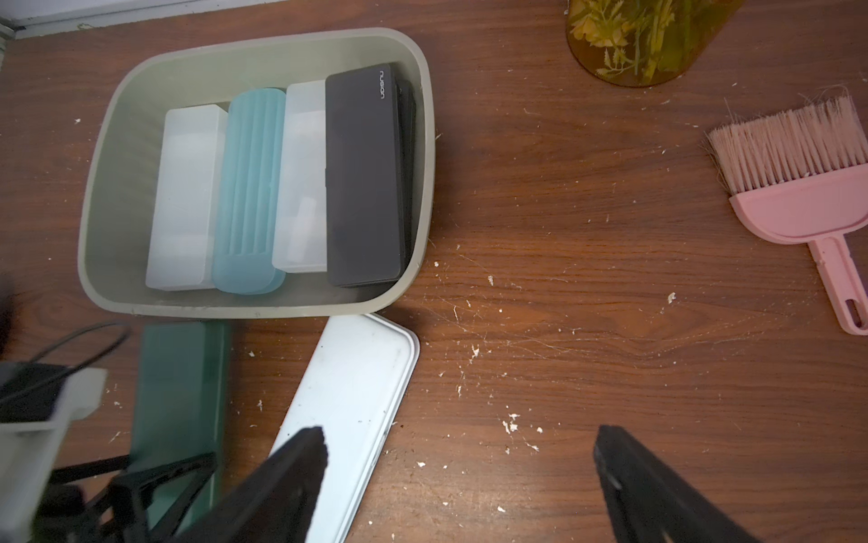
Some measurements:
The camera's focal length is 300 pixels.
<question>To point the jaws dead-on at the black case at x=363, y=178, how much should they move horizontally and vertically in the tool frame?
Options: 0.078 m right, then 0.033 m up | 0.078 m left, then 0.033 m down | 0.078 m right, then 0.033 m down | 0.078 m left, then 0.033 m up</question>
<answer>0.078 m left, then 0.033 m up</answer>
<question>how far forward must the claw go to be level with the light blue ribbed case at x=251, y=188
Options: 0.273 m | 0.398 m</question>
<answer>0.273 m</answer>
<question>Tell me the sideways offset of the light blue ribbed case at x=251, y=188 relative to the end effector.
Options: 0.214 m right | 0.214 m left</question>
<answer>0.214 m left</answer>
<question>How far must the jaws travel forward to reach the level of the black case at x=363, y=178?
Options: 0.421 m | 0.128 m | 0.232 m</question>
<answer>0.232 m</answer>
